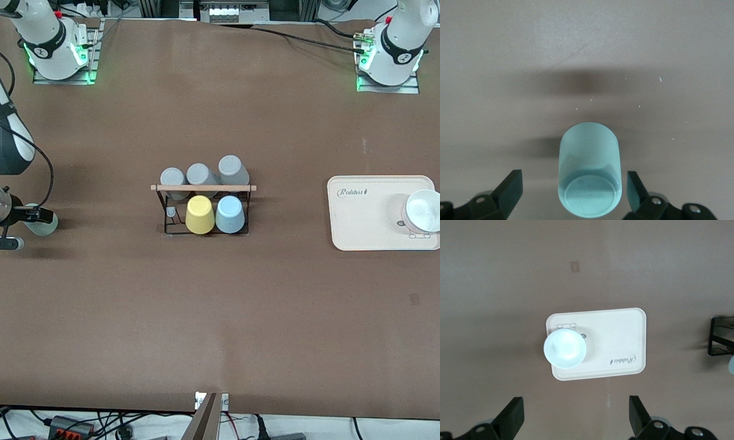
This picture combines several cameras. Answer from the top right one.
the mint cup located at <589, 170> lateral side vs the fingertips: Right.
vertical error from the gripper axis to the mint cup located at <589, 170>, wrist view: Up by 1 cm.
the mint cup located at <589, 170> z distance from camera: 15 cm.
